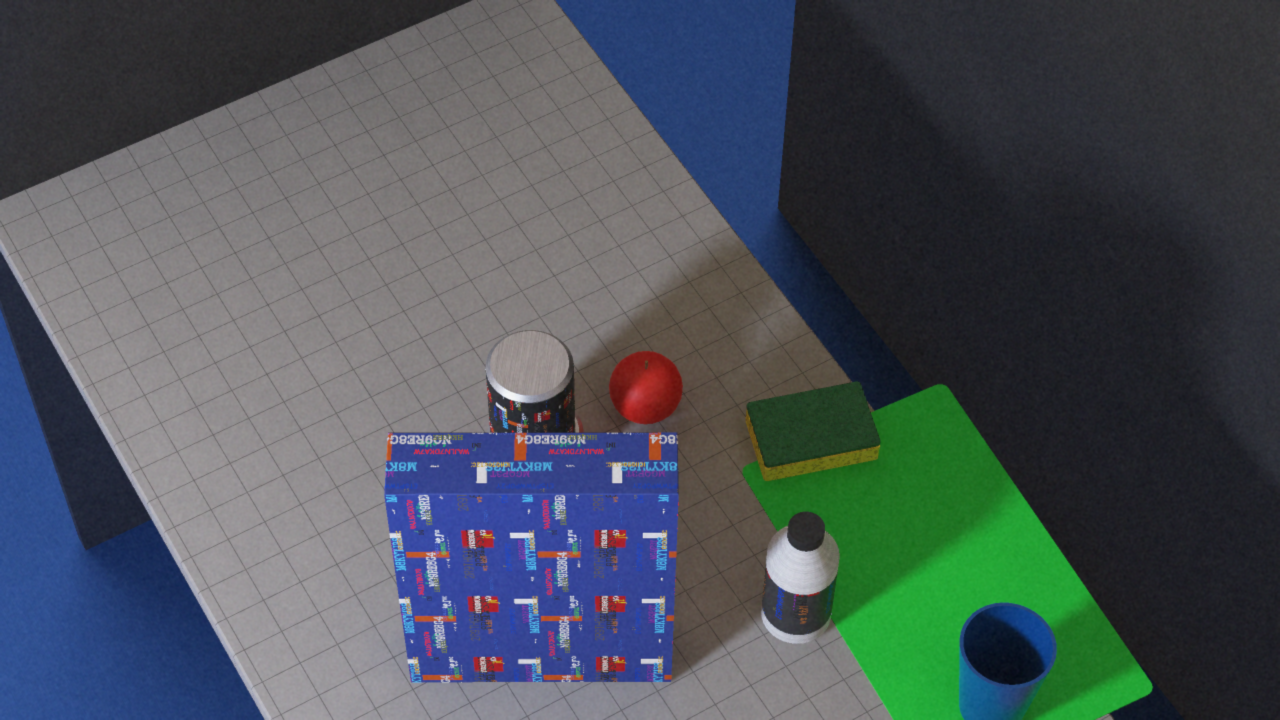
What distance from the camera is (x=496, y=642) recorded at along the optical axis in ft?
6.635

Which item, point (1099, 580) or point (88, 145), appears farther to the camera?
point (1099, 580)

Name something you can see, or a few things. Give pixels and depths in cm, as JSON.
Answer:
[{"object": "box", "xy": [535, 554], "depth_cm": 190.8}, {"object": "can", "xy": [530, 384], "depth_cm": 207.6}]

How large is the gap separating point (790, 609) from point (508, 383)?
0.982 ft

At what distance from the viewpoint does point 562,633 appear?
6.597ft

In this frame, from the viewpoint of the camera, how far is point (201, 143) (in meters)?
2.410

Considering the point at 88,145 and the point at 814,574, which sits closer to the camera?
the point at 814,574

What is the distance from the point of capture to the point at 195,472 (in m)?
2.195

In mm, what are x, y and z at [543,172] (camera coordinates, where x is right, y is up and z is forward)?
(-93, 180, 2393)

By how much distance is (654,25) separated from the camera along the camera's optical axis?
10.976ft

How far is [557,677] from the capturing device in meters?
2.073

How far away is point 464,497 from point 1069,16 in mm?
841

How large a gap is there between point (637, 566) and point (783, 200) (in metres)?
1.282

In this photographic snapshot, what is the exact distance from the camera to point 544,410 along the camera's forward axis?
2085mm

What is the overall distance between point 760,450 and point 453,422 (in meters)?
0.277

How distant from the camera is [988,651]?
2.050 meters

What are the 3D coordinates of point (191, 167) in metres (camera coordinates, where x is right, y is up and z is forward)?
(-0.430, 0.185, 2.393)

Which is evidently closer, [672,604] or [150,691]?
[672,604]
